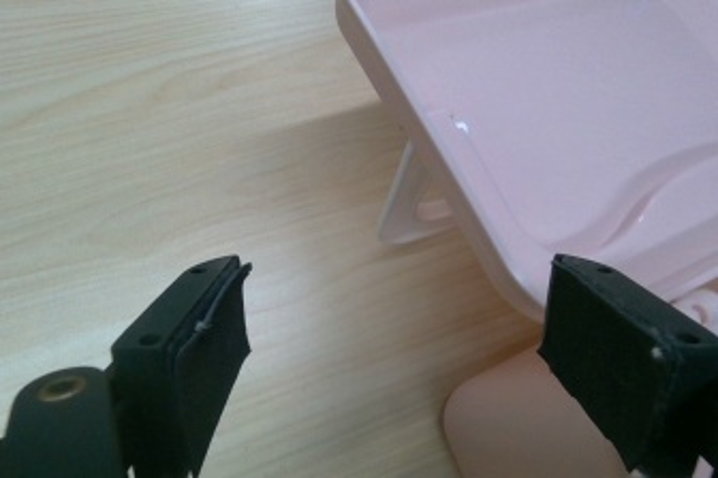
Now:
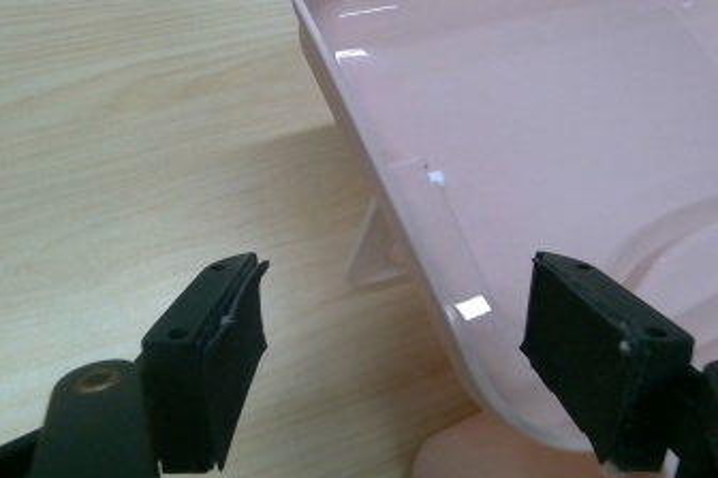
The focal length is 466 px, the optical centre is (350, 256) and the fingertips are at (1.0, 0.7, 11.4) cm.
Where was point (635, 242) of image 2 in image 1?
[636, 180]
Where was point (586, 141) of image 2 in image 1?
[589, 102]
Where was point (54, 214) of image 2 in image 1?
[111, 191]
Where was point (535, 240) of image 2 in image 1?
[550, 185]
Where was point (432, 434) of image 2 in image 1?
[463, 381]
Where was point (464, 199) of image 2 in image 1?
[487, 145]
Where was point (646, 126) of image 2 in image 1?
[642, 89]
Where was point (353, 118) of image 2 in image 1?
[394, 75]
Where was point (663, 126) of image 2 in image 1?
[658, 89]
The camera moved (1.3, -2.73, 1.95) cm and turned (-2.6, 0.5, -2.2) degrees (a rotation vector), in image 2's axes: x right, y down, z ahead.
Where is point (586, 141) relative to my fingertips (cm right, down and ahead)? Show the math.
In image 1: (589, 102)
Lens distortion: small
Corrected for the turn = (589, 102) rotated by (2.6, -0.5, 2.2) degrees = (594, 88)
Shift in y = 88 − 141 = -53 px
Pixels from centre = 88 − 256 = -168 px
Depth = (focal length × move down − pixels from centre × move ahead) / shift = (466 × (-2.73) − (-168) × 1.95) / (-53) = (-1272.18 − (-327.6)) / (-53) = -944.58 / (-53) = 17.8 cm
Right of the camera = (x − centre x) × depth / focal length = (586 − 350) × 17.8 / 466 = 9.0 cm
Down from the camera = (y − centre y) × depth / focal length = (141 − 256) × 17.8 / 466 = -4.4 cm
Offset = (right, down, depth) − fingertips = (9.0, -4.4, 17.8) − (1.0, 0.7, 11.4) = (8.0, -5.1, 6.4) cm
Would closing now pinch that exact spot? no
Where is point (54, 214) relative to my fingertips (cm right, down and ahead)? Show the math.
In image 1: (111, 191)
Lens distortion: small
Corrected for the turn = (111, 191) rotated by (2.6, -0.5, 2.2) degrees = (107, 160)
Shift in y = 160 − 214 = -54 px
Pixels from centre = 160 − 256 = -96 px
Depth = (focal length × move down − pixels from centre × move ahead) / shift = (466 × (-2.73) − (-96) × 1.95) / (-54) = (-1272.18 − (-187.2)) / (-54) = -1084.98 / (-54) = 20.1 cm
Right of the camera ≈ -13.0 cm
Down from the camera ≈ -1.8 cm
Offset = (right, down, depth) − fingertips = (-13.0, -1.8, 20.1) − (1.0, 0.7, 11.4) = (-14.0, -2.5, 8.7) cm
Would closing now pinch that exact spot? no
